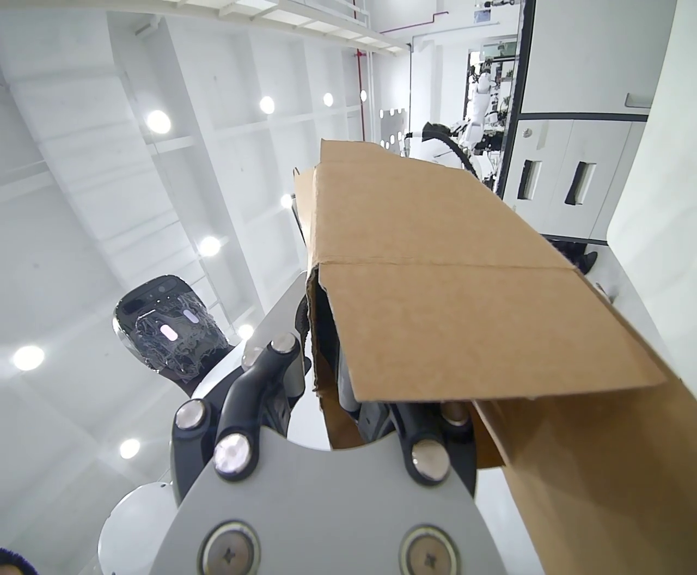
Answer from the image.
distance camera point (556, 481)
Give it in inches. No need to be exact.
approximately 3 inches
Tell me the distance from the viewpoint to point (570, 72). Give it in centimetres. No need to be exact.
approximately 56 centimetres
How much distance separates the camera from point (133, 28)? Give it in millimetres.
approximately 3078 millimetres
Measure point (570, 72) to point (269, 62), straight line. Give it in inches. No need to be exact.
approximately 209 inches
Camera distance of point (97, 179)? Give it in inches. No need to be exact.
approximately 101 inches
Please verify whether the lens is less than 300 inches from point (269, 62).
yes
